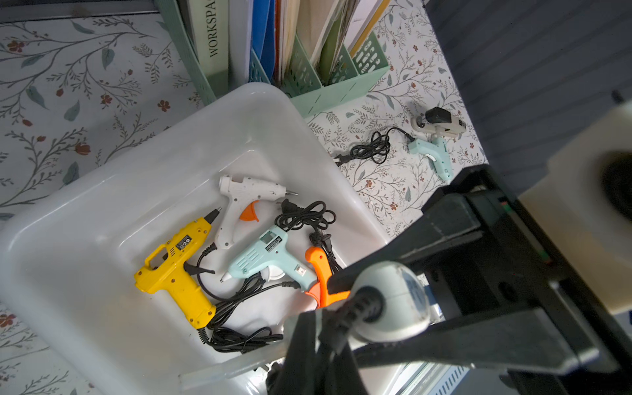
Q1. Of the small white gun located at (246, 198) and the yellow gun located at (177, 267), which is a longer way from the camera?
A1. The small white gun

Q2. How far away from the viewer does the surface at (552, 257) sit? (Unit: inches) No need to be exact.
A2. 4in

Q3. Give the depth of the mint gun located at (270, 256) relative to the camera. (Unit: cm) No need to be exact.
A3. 33cm

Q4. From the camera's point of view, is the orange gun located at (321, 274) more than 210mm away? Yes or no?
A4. Yes

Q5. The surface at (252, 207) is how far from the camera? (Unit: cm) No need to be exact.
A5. 35cm

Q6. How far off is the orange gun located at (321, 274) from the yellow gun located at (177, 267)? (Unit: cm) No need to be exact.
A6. 20cm

